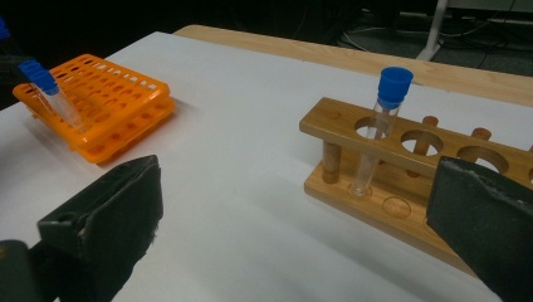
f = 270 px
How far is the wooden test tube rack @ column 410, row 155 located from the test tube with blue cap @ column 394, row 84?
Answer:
0.042 m.
